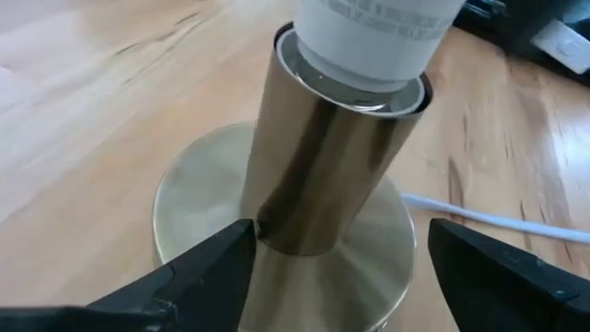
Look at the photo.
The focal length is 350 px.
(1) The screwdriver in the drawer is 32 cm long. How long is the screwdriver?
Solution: The screwdriver is 32 cm long.
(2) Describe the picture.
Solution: A white object with printing on it sits at the open top of a brass-coloured cylinder on a round base, on a wooden surface with gripper fingers in front.
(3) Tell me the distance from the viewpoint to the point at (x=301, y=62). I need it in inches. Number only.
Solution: 3.4
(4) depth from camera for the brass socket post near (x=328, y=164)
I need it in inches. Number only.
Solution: 3.7
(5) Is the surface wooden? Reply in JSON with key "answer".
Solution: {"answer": "yes"}
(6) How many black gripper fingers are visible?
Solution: Two black gripper fingers are visible.
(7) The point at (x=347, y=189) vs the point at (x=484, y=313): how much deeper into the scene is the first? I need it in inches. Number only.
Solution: 1.0
